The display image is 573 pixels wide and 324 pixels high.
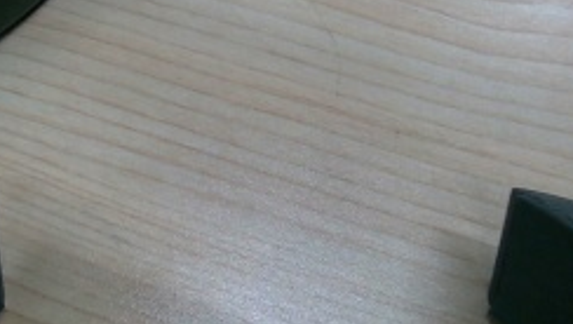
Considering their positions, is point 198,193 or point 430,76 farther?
point 430,76

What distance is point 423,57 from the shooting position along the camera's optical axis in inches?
6.53

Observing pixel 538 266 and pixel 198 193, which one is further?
pixel 198 193

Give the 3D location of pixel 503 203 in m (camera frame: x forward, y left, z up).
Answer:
(0.146, -0.056, -0.011)

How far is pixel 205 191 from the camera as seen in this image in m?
0.134

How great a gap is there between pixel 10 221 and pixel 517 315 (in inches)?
4.51

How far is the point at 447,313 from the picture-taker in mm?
129

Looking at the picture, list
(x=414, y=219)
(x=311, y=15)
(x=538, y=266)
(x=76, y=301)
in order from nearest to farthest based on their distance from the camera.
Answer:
(x=538, y=266) → (x=76, y=301) → (x=414, y=219) → (x=311, y=15)

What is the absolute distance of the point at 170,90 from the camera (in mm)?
147

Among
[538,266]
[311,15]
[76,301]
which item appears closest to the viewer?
[538,266]

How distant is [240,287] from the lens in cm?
12.4

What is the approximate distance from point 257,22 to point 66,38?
0.197ft

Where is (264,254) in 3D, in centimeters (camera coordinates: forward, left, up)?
(12.9, 0.6, -2.3)

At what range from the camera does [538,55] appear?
0.172 metres

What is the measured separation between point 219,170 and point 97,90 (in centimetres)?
4.4

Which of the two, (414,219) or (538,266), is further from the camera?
(414,219)

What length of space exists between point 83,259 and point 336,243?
0.210ft

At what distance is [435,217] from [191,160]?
66 millimetres

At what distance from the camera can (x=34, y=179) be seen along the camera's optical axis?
128 mm

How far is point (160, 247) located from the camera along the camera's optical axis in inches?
4.93

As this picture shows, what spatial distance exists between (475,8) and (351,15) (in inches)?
1.62

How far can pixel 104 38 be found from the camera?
153mm

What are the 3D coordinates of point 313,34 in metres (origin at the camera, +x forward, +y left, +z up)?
(0.164, -0.008, 0.040)
